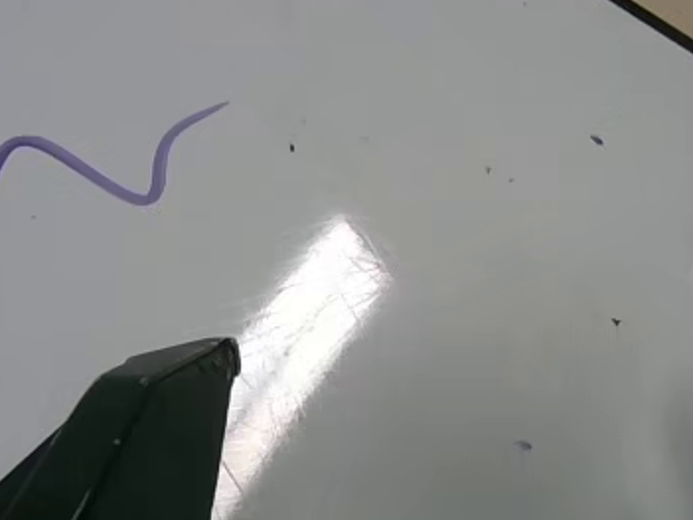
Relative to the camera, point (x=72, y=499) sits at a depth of 6.5 centimetres.
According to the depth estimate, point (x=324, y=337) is 13.9 centimetres from the camera.
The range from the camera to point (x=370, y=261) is 14.9 centimetres.
